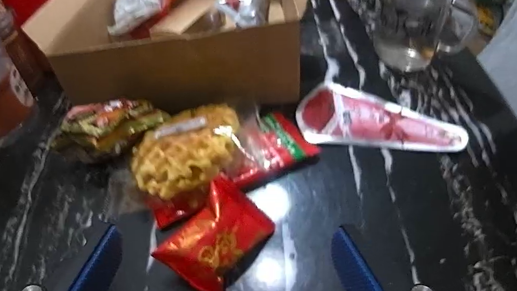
Rotate the picture 90 degrees anticlockwise: which edge, bottom or top, is the green-brown packet at (x=107, y=128) now closer to?
a: bottom
b: top
a
Asked which side of the green-brown packet at (x=107, y=128) the red cone packet at (x=379, y=124) is on, which answer would be the truth, left or right?
a: right
b: left
a
Which way, left or right, would the waffle packet at (x=181, y=159) travel in the picture if someone kicked it straight away from the red cone packet at (x=379, y=124)?
a: left
b: right
a
